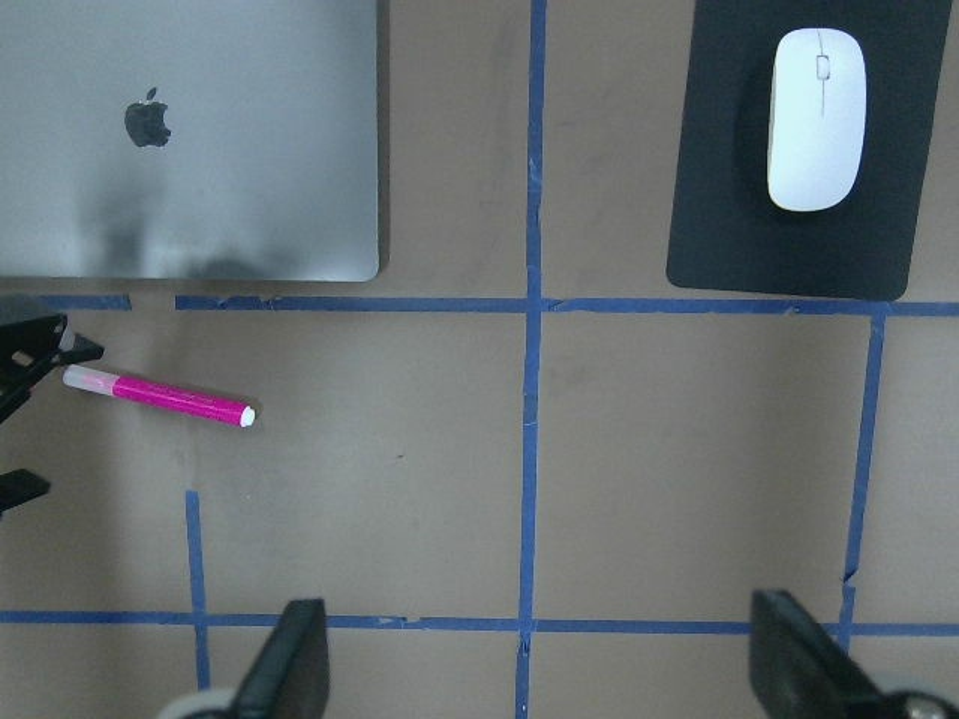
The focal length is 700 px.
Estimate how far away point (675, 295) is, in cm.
48.0
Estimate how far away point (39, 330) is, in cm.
35.6
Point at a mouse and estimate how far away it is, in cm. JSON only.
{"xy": [817, 98], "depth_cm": 43.5}
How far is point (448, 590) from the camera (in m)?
0.52
